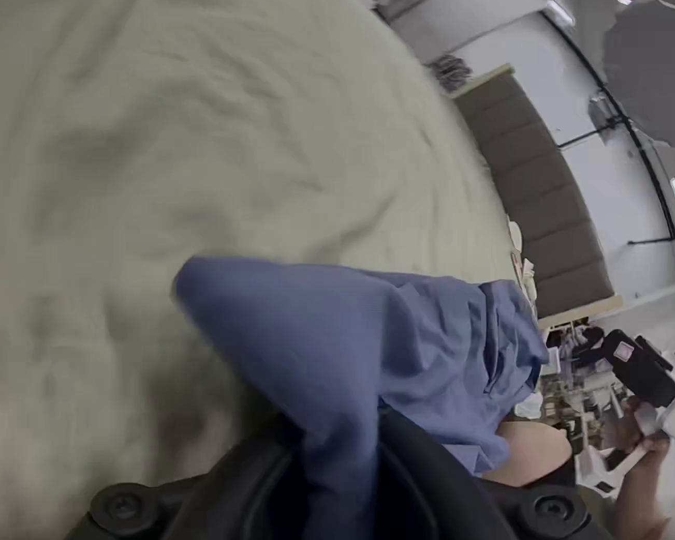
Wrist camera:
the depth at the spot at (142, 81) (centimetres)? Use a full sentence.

The spot at (142, 81) appears at a camera distance of 10.0cm.

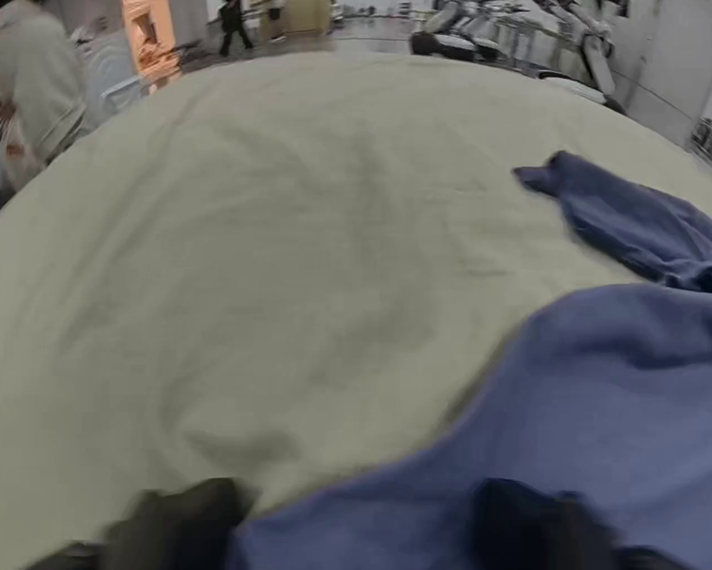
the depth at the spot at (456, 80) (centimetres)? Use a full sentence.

The spot at (456, 80) appears at a camera distance of 47.0cm.

